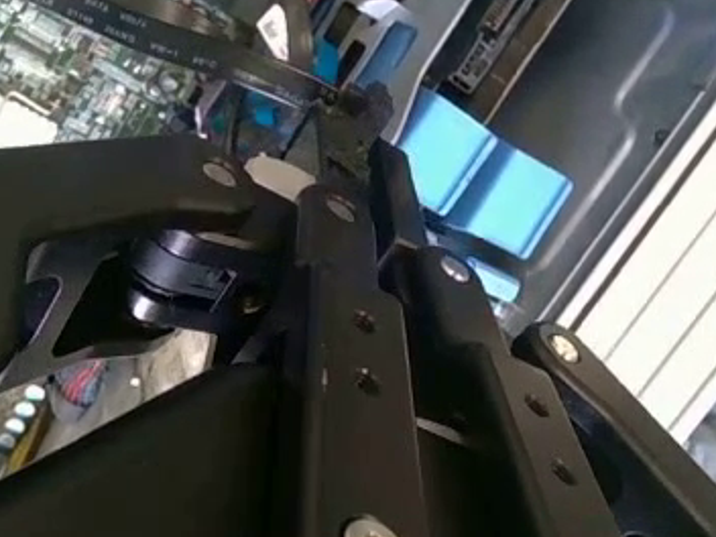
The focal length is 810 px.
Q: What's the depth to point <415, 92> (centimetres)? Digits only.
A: 20.7
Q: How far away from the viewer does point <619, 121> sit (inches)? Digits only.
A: 9.7
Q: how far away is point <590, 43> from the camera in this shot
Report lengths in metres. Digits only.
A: 0.272
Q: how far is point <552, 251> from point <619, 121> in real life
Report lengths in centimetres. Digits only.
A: 4.6
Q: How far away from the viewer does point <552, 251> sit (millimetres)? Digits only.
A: 243
